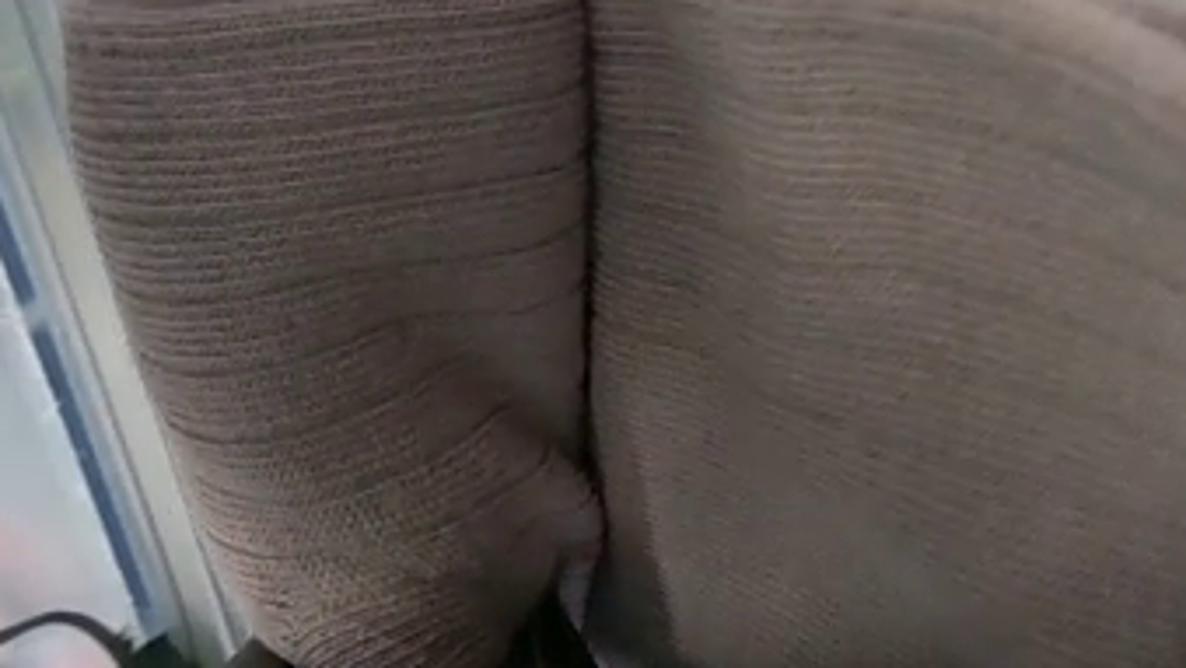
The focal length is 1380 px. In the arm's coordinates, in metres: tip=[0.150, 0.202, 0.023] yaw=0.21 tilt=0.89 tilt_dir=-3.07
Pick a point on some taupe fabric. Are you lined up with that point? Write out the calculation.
Taupe fabric: at (1044, 386)
Where the gripper would land if it went straight down: (488, 584)
Error right in the image: about 0.050 m
Error up in the image: about 0.064 m
Image right, in the arm's axes = (cos(yaw), sin(yaw)) = (cos(0.21), sin(0.21)) = (0.978, 0.208)
Image up, in the arm's axes = (-sin(yaw), cos(yaw)) = (-0.208, 0.978)
Move = error right * image right + error up * image up = 0.050 * (0.978, 0.208) + 0.064 * (-0.208, 0.978) = (0.036, 0.073) m
New position = tip + move = (0.150, 0.202) + (0.036, 0.073) = (0.186, 0.275) m
Distance to move = sqrt(0.036^2 + 0.073^2) = 0.081 m
Lined up (within 0.02 m)? 0.081 >= 0.02, so no
